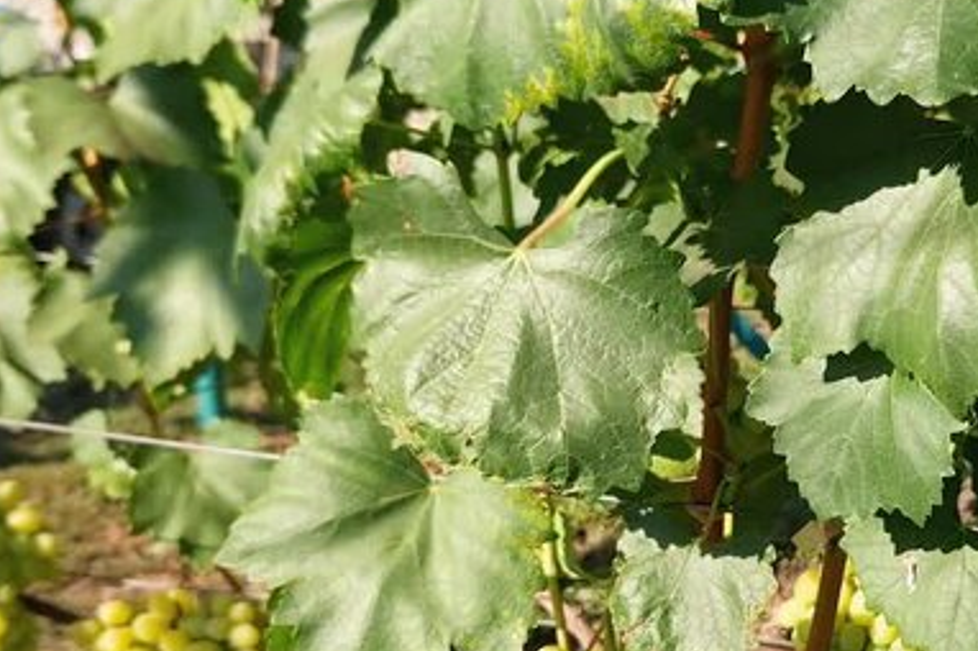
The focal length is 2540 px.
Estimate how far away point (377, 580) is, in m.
1.136
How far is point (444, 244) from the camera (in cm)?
108.6
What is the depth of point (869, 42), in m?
0.955
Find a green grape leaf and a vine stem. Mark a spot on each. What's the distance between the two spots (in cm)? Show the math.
Green grape leaf: at (521, 331), depth ≈ 104.9 cm
Vine stem: at (723, 298), depth ≈ 112.7 cm
Difference across the image ≈ 8.4 cm
Depth difference = 112.7 - 104.9 = 7.8 cm
Straight-line distance = √(difference across the image² + depth difference²) = √(8.4² + 7.8²) = 11.5 cm
